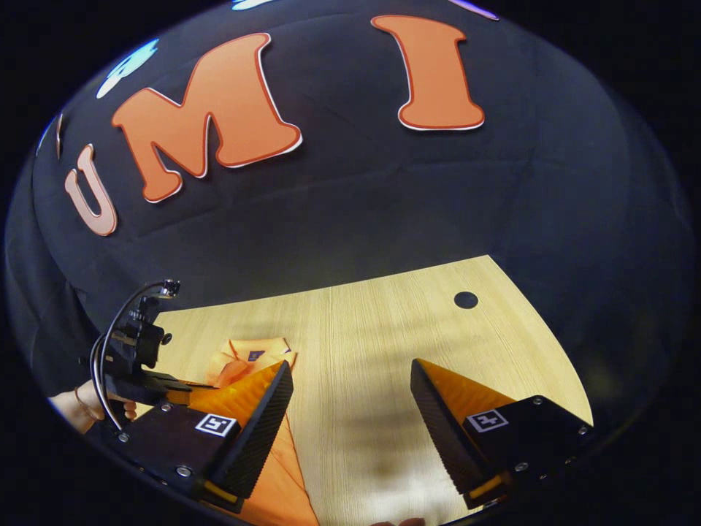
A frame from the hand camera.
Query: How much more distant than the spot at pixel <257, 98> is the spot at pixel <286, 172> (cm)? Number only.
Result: 11.2
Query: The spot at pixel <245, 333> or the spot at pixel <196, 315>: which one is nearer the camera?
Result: spot at pixel <245, 333>
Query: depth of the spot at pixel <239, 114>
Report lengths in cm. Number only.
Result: 27.1
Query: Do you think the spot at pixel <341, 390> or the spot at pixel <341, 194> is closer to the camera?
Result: spot at pixel <341, 390>
